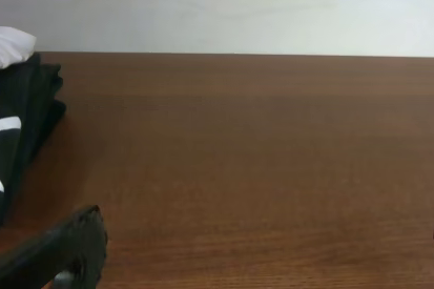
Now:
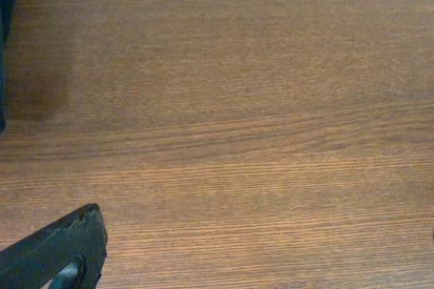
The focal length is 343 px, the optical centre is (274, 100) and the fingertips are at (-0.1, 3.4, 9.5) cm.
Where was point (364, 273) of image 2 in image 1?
out of view
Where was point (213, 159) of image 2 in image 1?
[215, 271]
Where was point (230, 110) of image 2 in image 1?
[236, 225]
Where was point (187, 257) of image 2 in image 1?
out of view
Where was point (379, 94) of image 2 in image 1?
[386, 212]
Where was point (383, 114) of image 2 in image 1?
[393, 230]
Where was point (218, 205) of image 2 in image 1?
out of view
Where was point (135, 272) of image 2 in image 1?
out of view
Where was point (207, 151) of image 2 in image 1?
[208, 263]
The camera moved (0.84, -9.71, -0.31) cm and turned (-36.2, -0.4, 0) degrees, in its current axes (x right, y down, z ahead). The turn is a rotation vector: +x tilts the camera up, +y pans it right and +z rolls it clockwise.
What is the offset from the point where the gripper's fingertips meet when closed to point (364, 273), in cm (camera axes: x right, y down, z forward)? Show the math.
Match in image 1: out of view, so can't triangulate
Estimated depth ≈ 26.0 cm
Right of the camera ≈ 6.9 cm
Down from the camera ≈ 13.3 cm
From the fingertips = (right, down, depth) - fingertips = (6.9, 13.3, 26.0) - (-0.1, 3.4, 9.5) = (7.0, 9.9, 16.5) cm
Would the fingertips close on that exact spot? no
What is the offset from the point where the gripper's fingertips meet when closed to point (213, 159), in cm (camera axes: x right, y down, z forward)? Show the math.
Match in image 1: (215, 271)
Lens distortion: small
With the camera's turn undone = (215, 271) rotated by (36.2, 0.4, 0) degrees = (223, 41)
Shift in y = 41 - 159 = -118 px
Pixels from centre = 41 - 100 = -59 px
Depth = (focal length * move down - pixels from centre * move ahead) / shift = (343 * (-9.71) - (-59) * (-0.31)) / (-118) = (-3330.53 - 18.29) / (-118) = -3348.82 / (-118) = 28.4 cm
Right of the camera = (x - centre x) * depth / focal length = (213 - 274) * 28.4 / 343 = -5.1 cm
Down from the camera = (y - centre y) * depth / focal length = (159 - 100) * 28.4 / 343 = 4.9 cm
From the fingertips = (right, down, depth) - fingertips = (-5.1, 4.9, 28.4) - (-0.1, 3.4, 9.5) = (-5.0, 1.5, 18.9) cm
Would the fingertips close on that exact spot? no
